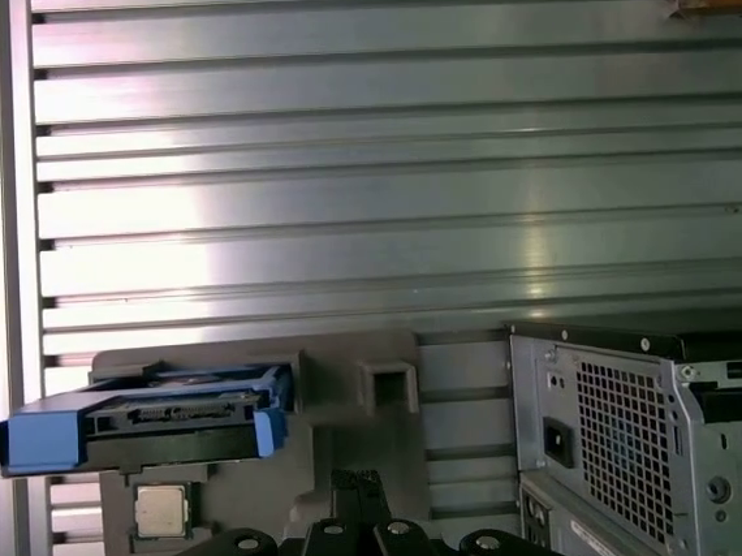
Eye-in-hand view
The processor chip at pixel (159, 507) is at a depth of 325mm.
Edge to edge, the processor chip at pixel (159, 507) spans 33mm.
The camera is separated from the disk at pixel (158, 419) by 198mm.
